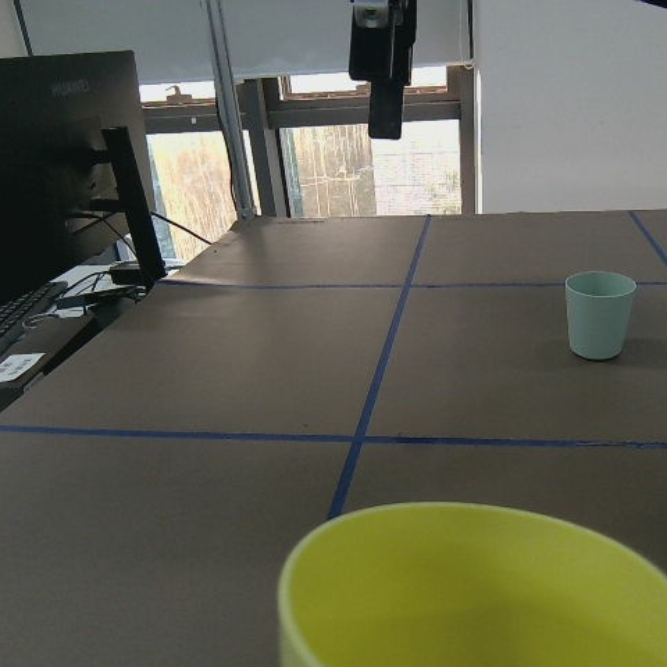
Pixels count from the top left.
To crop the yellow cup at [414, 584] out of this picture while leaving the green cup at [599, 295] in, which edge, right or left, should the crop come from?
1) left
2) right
1
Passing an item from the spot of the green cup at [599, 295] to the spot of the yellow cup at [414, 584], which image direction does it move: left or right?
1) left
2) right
1
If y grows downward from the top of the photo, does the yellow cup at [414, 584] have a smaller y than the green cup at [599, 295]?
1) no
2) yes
1
